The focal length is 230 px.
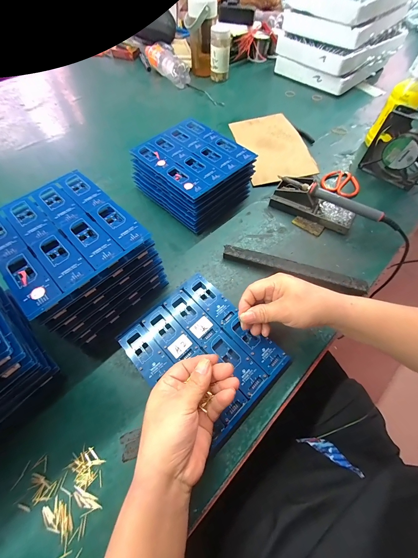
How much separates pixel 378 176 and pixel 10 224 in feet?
2.289

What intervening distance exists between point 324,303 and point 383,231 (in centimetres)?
27.0

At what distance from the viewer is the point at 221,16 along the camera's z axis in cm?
78.5

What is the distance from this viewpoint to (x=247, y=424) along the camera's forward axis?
0.296 metres

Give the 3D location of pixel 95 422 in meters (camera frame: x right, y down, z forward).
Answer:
(-0.147, 0.186, 0.301)

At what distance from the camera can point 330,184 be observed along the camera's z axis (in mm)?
519

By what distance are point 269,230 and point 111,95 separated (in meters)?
0.701

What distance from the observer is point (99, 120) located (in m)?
0.647

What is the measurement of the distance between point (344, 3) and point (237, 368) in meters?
0.980

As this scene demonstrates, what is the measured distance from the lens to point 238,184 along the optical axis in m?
0.463

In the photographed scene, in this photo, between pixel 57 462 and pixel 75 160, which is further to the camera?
pixel 75 160

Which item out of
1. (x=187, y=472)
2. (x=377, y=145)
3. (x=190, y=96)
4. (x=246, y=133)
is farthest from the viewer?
(x=190, y=96)

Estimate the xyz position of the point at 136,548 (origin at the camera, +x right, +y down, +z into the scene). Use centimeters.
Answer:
(-5.8, 21.4, 18.4)

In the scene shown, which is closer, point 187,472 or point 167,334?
point 187,472

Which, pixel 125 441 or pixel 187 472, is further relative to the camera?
pixel 125 441

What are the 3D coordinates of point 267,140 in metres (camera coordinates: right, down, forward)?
(0.146, -0.348, 0.582)

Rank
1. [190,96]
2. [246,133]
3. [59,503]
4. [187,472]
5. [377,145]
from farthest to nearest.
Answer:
[190,96] → [246,133] → [377,145] → [59,503] → [187,472]

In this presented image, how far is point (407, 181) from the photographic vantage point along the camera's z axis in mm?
493

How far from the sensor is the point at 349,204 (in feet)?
1.396

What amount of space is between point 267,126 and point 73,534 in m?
0.828

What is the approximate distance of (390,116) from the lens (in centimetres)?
45.7

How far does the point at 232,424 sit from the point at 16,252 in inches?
13.38

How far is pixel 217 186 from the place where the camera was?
1.367ft
